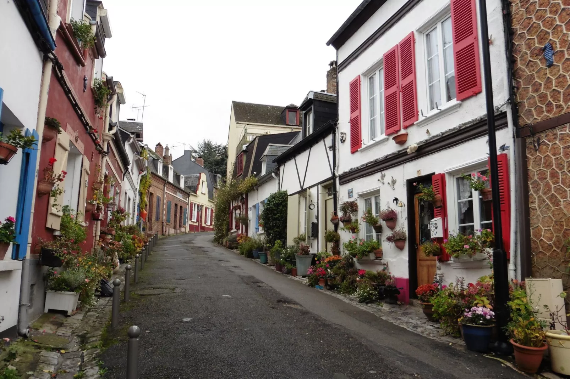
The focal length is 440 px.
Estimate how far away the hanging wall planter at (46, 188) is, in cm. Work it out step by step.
Edge pixels: (37, 185), (54, 185)
Real size: about 22.9 cm
Size in the image = 54 - 37 = 17 px
Depth = focal length * real size / size in the image = 440 * 22.9 / 17 = 592.7 cm
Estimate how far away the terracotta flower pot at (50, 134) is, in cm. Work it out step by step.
Edge pixels: (45, 124), (45, 142)
Real size: about 24.4 cm
Size in the image = 142 - 124 = 18 px
Depth = focal length * real size / size in the image = 440 * 24.4 / 18 = 596.4 cm
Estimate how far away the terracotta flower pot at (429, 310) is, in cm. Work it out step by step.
Edge pixels: (426, 302), (431, 321)
Real size: about 29.4 cm
Size in the image = sqrt((431 - 426)^2 + (321 - 302)^2) = 20 px
Depth = focal length * real size / size in the image = 440 * 29.4 / 20 = 646.8 cm
